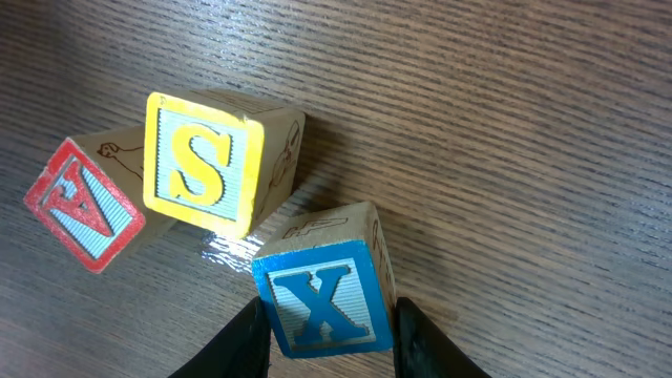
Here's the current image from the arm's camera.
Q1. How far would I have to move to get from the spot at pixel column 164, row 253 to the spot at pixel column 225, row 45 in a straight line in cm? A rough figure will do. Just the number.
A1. 8

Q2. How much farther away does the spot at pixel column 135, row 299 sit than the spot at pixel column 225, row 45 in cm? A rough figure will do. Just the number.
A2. 4

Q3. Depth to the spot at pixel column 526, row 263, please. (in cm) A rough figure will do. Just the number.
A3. 10

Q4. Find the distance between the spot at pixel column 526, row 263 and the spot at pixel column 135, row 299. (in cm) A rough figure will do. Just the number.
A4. 15

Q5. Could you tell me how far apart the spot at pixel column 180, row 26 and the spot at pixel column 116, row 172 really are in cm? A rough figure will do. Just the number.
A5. 5

